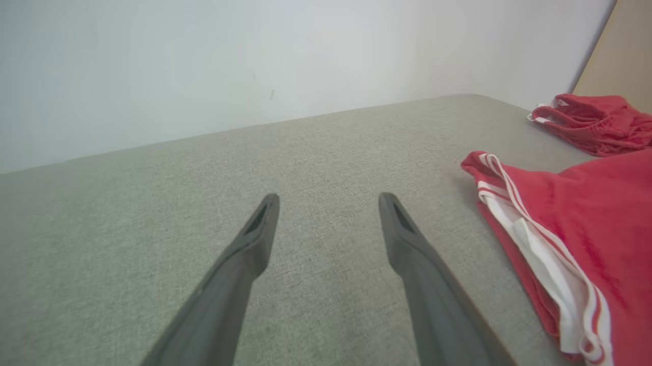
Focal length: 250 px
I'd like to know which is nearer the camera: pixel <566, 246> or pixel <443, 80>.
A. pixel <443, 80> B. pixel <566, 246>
B.
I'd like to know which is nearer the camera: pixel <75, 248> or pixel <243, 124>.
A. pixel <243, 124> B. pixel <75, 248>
B.
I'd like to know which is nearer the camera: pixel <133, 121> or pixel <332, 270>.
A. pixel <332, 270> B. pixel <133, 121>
A.
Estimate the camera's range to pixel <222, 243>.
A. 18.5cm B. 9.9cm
A.
